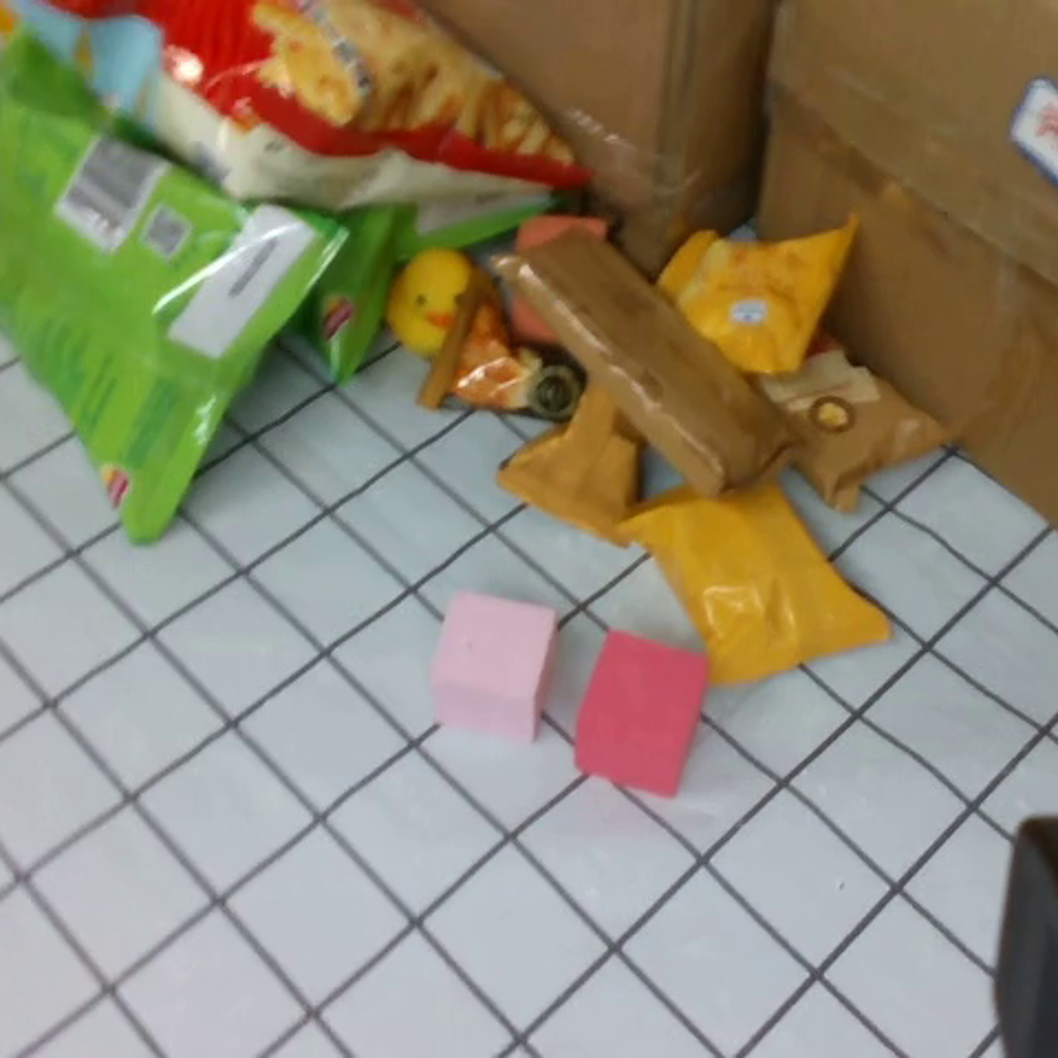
**Question:** Along whichever side is longest, how long is the small tan-wrapped snack at 673,384?
**Answer:** I make the small tan-wrapped snack at 673,384 about 11.8 centimetres.

